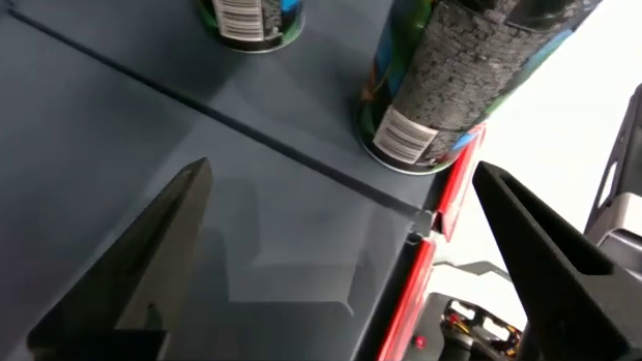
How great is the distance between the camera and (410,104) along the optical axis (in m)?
0.145

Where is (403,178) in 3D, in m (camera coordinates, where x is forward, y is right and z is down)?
(0.193, 0.046, -0.001)

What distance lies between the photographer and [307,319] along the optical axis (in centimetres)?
16.0

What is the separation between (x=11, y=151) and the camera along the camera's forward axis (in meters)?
0.184

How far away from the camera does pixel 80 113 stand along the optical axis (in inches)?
7.76

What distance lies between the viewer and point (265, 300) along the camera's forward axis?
0.162 meters

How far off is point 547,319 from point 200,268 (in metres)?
0.142

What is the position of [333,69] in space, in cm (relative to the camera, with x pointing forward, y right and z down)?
(22.2, 0.8, -7.1)

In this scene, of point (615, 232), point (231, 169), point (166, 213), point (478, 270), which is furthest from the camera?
point (478, 270)

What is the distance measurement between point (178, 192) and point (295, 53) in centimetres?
15.3

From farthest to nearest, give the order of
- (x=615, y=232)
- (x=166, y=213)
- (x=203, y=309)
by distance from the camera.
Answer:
1. (x=615, y=232)
2. (x=203, y=309)
3. (x=166, y=213)

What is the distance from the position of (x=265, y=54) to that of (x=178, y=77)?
0.057 metres

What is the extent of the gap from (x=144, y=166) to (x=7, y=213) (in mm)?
67

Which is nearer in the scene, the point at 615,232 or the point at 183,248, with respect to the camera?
the point at 183,248

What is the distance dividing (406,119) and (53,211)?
0.181 m

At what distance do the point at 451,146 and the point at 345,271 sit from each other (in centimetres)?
8.0

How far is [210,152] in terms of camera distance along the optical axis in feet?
0.633

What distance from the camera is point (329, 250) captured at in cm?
17.4

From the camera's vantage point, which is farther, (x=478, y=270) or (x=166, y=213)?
(x=478, y=270)

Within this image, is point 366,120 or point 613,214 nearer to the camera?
point 366,120

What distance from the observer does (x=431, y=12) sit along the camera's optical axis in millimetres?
110

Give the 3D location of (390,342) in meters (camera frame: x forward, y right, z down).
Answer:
(0.162, 0.034, 0.078)

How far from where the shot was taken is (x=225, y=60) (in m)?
0.220
